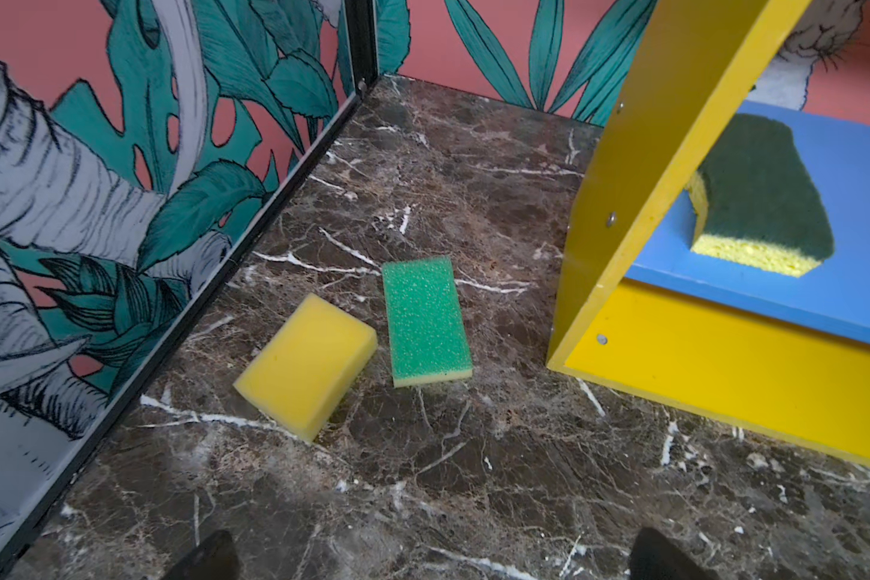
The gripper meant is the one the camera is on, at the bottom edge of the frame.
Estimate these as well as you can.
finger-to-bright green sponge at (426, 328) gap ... 26.9 cm
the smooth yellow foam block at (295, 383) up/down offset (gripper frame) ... down by 9.7 cm
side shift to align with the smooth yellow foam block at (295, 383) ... left by 10.3 cm
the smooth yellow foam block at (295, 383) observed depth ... 31.9 cm
